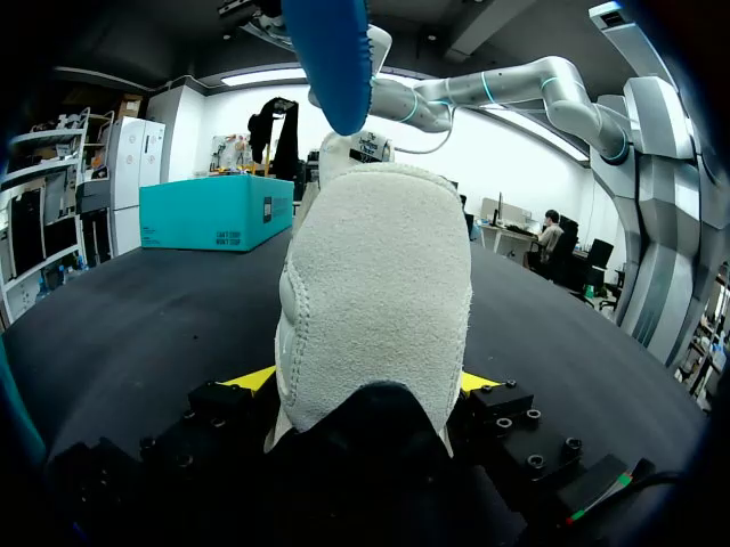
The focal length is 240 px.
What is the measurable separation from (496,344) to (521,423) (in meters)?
0.16

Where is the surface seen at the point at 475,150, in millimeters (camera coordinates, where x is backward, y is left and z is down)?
(-2858, -1627, -1857)

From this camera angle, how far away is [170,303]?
196mm

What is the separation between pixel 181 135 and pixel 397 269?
3.86 meters

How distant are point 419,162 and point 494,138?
53.34 inches

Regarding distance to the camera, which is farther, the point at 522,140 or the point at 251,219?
the point at 522,140

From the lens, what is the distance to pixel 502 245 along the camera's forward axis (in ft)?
9.69

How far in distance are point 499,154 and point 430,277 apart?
155.07 inches

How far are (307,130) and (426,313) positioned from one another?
338.5 cm

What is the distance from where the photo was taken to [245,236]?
0.39m

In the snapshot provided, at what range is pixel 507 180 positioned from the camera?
2998mm

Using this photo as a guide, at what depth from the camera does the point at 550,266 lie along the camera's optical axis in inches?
96.25

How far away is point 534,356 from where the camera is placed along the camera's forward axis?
180 mm

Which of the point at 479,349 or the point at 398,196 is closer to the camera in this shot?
the point at 398,196

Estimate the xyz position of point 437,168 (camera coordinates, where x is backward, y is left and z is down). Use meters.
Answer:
(-2.941, -1.023, -1.522)

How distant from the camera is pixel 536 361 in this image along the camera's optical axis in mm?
171

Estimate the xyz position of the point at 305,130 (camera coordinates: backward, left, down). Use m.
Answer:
(-2.701, 0.764, -1.978)

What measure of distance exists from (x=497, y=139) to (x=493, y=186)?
78.1 centimetres

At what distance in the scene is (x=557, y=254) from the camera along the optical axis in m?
2.36

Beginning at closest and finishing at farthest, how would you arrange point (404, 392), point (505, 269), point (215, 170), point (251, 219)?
1. point (404, 392)
2. point (251, 219)
3. point (505, 269)
4. point (215, 170)

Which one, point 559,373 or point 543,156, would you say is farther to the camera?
point 543,156

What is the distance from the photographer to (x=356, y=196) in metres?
0.08

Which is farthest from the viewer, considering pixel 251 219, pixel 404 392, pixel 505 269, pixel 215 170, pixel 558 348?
pixel 215 170
